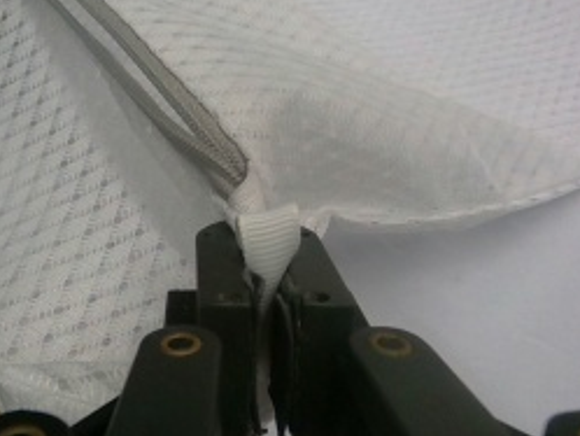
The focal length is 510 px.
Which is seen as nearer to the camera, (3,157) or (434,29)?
(3,157)

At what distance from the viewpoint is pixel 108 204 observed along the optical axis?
14.9 cm

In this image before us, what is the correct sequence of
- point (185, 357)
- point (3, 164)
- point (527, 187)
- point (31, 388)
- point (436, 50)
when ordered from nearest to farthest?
point (185, 357)
point (31, 388)
point (3, 164)
point (527, 187)
point (436, 50)

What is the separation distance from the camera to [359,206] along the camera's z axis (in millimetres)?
178

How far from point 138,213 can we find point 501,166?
0.426 feet

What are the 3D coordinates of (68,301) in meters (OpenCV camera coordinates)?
(-0.064, 0.024, 0.137)

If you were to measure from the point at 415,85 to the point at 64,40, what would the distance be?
0.136m

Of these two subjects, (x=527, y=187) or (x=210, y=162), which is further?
(x=527, y=187)

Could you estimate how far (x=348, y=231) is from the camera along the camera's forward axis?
7.05 inches

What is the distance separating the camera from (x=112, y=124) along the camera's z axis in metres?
0.152

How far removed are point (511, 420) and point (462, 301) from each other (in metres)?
0.037

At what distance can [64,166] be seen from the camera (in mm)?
156

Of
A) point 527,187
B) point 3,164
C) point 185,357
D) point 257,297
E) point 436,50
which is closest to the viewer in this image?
point 185,357

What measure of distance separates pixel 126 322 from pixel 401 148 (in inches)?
4.33

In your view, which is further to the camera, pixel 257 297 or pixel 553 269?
pixel 553 269

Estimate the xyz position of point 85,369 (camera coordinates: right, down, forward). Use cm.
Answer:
(-5.3, 4.0, 12.4)

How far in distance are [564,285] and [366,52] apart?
0.381 feet

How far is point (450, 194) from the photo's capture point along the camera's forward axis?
7.35 inches

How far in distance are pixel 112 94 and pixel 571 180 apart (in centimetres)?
16.1

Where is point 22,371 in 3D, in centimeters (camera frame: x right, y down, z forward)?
(-7.2, 4.2, 12.6)

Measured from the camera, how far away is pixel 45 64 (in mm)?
159

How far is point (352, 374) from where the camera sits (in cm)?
6.9

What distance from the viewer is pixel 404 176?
183 millimetres
